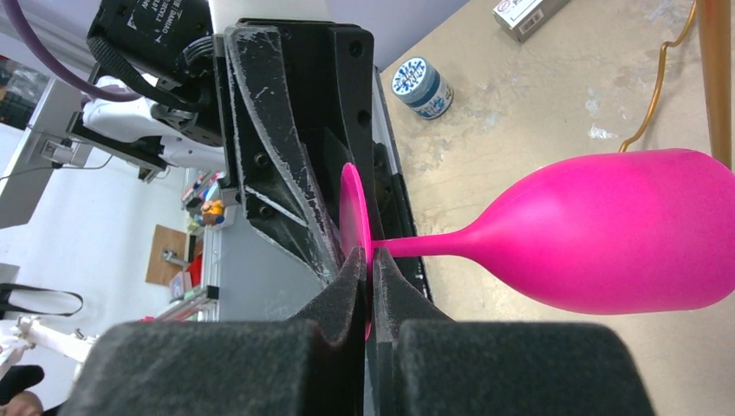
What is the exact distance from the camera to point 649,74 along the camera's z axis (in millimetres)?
387

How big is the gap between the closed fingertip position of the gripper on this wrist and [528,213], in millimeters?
69

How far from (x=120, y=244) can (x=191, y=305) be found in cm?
199.1

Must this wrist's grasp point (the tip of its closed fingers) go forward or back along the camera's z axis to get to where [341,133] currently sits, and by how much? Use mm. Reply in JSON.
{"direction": "forward", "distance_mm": 35}

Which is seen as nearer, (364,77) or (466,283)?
(364,77)

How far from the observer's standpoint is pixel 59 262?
2.109 metres

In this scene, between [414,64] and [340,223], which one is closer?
[340,223]

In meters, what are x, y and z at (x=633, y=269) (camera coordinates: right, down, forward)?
(0.104, 0.022, 0.150)

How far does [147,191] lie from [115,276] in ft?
2.251

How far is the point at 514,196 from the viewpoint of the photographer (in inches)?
6.66

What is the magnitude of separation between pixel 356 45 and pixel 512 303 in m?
0.333

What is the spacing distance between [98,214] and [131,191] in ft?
0.964

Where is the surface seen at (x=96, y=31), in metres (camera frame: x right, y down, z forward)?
(-0.150, -0.098, 0.200)

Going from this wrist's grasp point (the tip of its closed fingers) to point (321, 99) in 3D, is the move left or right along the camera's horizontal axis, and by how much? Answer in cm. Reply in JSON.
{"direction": "left", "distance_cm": 2.5}

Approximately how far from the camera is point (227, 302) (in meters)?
0.786

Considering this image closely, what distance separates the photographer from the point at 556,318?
0.379 meters

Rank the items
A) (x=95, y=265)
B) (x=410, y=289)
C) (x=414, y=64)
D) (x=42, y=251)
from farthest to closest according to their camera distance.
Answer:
(x=95, y=265)
(x=42, y=251)
(x=414, y=64)
(x=410, y=289)

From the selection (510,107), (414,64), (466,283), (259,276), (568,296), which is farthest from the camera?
(259,276)

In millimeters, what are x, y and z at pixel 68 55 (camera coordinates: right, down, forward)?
(-474, -246, 574)

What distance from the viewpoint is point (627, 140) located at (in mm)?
347

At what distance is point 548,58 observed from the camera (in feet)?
1.546

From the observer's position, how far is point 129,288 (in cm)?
233.5

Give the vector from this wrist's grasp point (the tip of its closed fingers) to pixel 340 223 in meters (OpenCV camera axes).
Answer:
(-0.016, -0.011, 0.039)

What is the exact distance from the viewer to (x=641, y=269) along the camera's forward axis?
149 millimetres

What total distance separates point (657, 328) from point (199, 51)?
413 mm

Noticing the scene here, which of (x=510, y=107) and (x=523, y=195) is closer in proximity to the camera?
(x=523, y=195)

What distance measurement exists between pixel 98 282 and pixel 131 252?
277 mm
